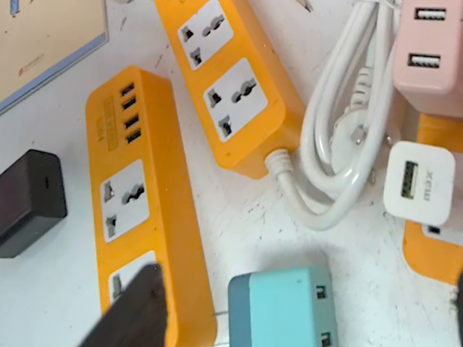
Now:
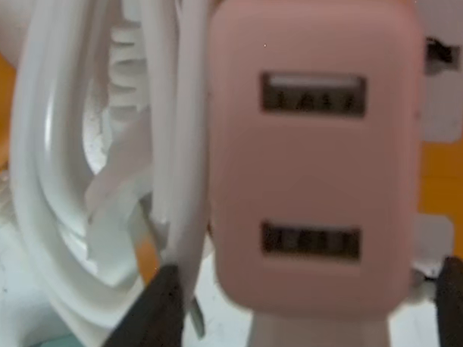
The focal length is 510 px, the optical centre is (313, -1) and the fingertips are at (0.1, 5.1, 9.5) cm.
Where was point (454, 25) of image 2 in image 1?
out of view
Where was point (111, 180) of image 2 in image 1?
[350, 111]
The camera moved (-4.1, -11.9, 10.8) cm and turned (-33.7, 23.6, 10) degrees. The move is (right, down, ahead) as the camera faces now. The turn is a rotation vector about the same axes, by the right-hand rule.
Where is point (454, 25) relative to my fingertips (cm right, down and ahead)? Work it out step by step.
Same point in image 1: out of view, so can't triangulate
Estimated depth ≈ 10.1 cm
Right of the camera = (x − centre x) × depth ÷ focal length = (454 − 313) × 10.1 ÷ 510 = 2.8 cm
Down from the camera = (y − centre y) × depth ÷ focal length = (25 − (-1)) × 10.1 ÷ 510 = 0.5 cm
Offset = (right, down, depth) − fingertips = (2.8, 0.5, 10.1) − (0.1, 5.1, 9.5) = (2.7, -4.6, 0.6) cm
If I closed now, would that point be between the fingertips? no
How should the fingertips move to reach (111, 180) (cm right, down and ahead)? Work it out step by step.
Same point in image 1: (350, 111)
Lens distortion: small
Corrected for the turn = (350, 111) rotated by (33.7, -23.6, -10) degrees = (116, -194)
Parallax in y = -194 − 180 = -374 px
Pixels from centre = -194 − (-1) = -193 px
Depth = (focal length × move down − pixels from centre × move ahead) ÷ parallax = (510 × (-11.9) − (-193) × 10.8) ÷ (-374) = (-6069 − (-2084.4)) ÷ (-374) = -3984.6 ÷ (-374) = 10.7 cm
Right of the camera ≈ -4.2 cm
Down from the camera ≈ 3.5 cm
Offset = (right, down, depth) − fingertips = (-4.2, 3.5, 10.7) − (0.1, 5.1, 9.5) = (-4.3, -1.6, 1.2) cm
If I closed now, would that point be between the fingertips? no
